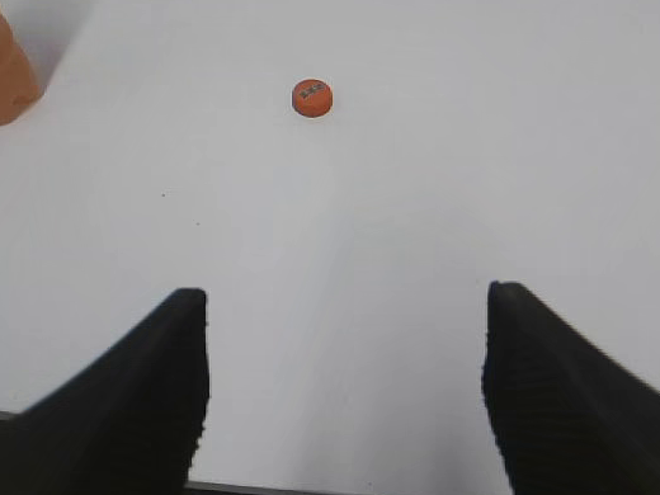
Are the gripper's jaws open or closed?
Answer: Open, with nothing between them.
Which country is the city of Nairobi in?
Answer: Nairobi is in Kenya.
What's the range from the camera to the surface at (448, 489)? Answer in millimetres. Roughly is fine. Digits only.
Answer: 320
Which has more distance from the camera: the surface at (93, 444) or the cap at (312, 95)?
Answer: cap at (312, 95)
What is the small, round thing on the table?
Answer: It looks like an orange bottle cap with dark markings on top.
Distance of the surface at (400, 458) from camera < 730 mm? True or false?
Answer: true
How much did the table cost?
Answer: The photo doesn't show what the table cost, so I can't tell.
